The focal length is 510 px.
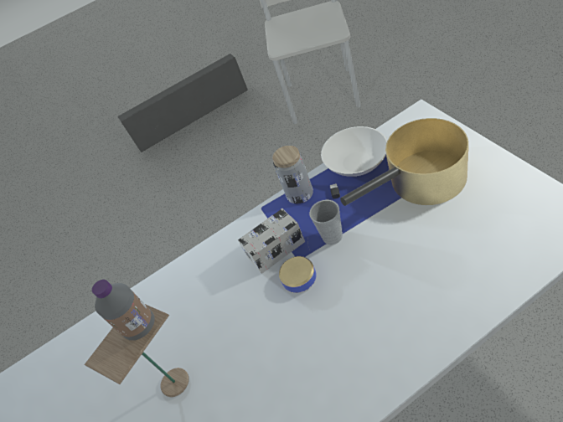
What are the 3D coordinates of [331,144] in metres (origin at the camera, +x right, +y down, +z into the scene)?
(0.142, -0.189, 1.431)

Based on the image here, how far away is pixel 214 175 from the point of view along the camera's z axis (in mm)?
2864

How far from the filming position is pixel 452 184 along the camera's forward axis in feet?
3.940

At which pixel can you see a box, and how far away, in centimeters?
(271, 240), 121.1 centimeters

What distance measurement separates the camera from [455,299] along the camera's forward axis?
1.066 metres

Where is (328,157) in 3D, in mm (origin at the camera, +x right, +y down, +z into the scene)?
(133, -149, 1413)

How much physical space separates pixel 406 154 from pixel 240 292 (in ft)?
1.890

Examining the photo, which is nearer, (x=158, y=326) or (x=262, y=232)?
(x=158, y=326)

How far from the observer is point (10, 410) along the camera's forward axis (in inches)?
47.26

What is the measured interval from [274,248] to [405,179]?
35.7cm

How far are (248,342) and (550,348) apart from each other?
1.224 metres

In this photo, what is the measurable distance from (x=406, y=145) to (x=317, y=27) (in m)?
1.595

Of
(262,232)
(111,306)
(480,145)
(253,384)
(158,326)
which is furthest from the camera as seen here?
(480,145)

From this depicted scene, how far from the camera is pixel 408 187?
122.6 cm

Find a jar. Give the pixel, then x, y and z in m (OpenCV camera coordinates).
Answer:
(292, 174), at (0.029, -0.092, 1.281)

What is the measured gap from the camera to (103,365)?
946 mm

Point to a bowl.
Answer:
(354,151)

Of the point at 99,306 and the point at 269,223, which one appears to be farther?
the point at 269,223

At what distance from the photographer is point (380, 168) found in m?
1.371

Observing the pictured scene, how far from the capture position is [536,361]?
68.73 inches

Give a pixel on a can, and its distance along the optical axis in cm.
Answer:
(297, 274), 117.9 cm
